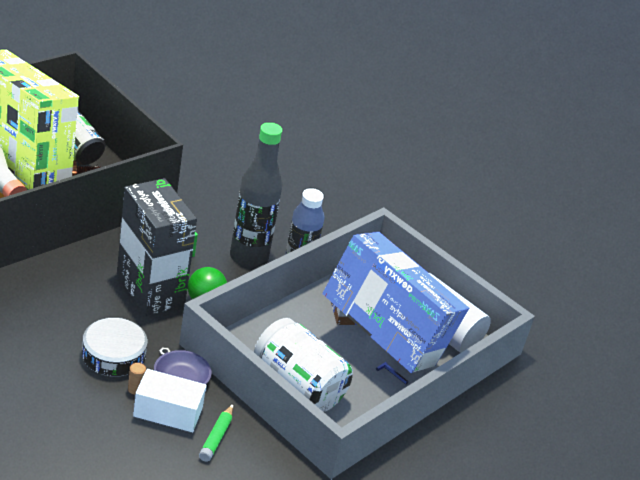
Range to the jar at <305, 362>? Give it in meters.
around 1.64 meters
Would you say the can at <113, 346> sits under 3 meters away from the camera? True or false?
true
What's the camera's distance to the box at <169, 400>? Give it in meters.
around 1.59 meters
